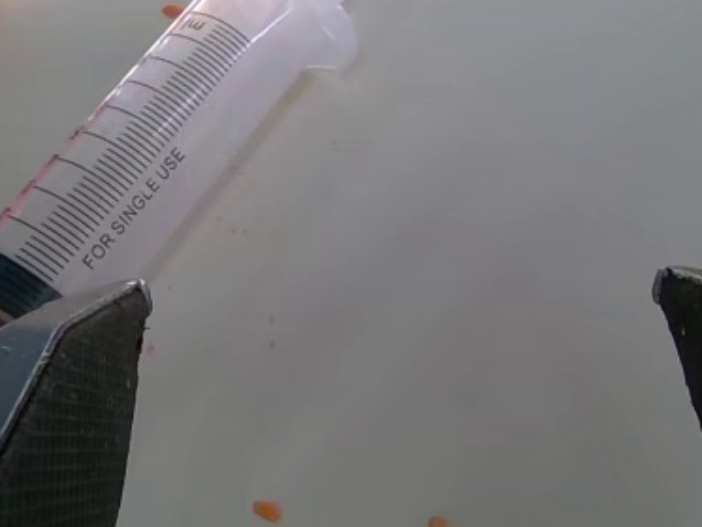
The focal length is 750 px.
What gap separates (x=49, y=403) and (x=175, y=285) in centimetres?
13.7

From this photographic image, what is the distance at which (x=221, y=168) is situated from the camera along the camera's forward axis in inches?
8.30

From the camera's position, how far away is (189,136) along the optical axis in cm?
19.9

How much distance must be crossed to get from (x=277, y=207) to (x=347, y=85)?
51 mm

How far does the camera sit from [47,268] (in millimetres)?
179

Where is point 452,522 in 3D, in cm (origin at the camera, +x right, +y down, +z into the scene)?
(2.0, 5.0, 14.4)

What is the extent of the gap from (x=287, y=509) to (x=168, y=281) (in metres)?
0.08

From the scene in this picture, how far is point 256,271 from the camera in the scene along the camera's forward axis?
20.2 cm

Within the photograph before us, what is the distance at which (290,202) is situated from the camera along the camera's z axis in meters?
0.21

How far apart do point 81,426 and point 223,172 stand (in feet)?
0.52

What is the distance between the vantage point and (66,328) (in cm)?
7.6

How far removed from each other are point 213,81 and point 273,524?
0.12m

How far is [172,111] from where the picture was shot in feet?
0.65

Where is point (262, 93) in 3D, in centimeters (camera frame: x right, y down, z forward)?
(-2.5, -4.9, 21.3)

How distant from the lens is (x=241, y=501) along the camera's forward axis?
15.4 cm

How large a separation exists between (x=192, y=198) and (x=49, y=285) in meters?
0.05

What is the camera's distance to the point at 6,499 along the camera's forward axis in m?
0.06

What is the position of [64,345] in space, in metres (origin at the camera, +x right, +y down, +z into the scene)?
(-0.029, 0.008, 0.073)
